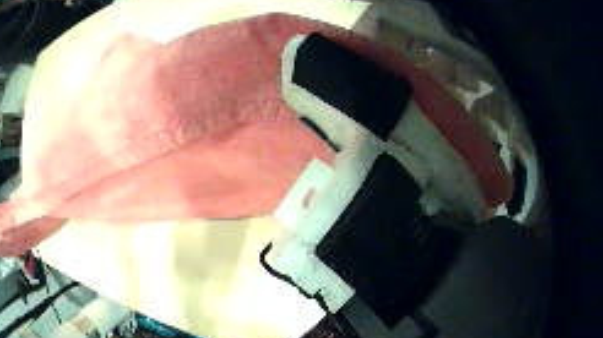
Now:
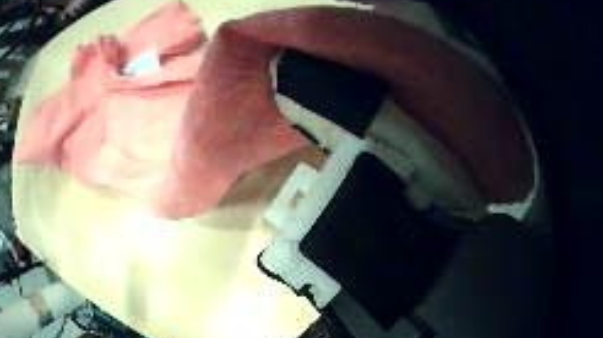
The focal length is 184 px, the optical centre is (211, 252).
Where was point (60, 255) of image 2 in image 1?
[99, 272]
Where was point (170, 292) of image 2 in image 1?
[239, 297]
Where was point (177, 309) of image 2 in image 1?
[245, 311]
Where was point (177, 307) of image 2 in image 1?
[246, 309]
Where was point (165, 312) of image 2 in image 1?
[232, 315]
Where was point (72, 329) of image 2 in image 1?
hidden
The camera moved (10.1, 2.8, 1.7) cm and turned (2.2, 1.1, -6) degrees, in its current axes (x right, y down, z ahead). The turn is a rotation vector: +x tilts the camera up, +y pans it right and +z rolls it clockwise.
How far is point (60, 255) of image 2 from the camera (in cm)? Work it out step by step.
In image 1: (99, 272)
Lens distortion: too large to triangulate
Depth ≈ 39.4 cm
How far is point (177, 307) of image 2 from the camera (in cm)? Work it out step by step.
In image 1: (246, 309)
Lens distortion: small
Without the rotation = (246, 309) rotated by (-2.2, -1.1, 6) degrees = (236, 320)
Disparity in x = 236 - 177 = 59 px
Pixels from centre = 236 - 211 = 25 px
Depth = (focal length * move right - pixels from centre * move ahead) / disparity = (184 * 10.1 - 25 * 1.7) / 59 = (1858.4 - 42.5) / 59 = 1815.9 / 59 = 30.8 cm
